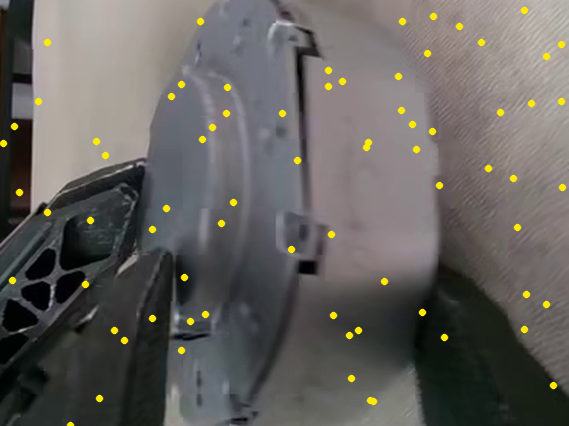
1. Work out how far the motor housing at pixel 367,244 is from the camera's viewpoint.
0.083 meters.
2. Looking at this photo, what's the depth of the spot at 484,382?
0.072 meters.
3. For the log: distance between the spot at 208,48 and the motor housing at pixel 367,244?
0.051 meters.
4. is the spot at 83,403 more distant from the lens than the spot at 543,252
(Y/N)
N.
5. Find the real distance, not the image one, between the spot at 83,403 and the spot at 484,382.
0.047 meters.
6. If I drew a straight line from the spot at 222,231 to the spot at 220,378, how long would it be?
0.026 meters.
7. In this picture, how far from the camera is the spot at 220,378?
0.101 meters.
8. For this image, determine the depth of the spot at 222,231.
0.096 meters.
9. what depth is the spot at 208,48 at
0.107 meters.
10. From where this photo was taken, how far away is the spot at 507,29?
0.096 meters.
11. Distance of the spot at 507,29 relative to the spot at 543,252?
0.036 meters.
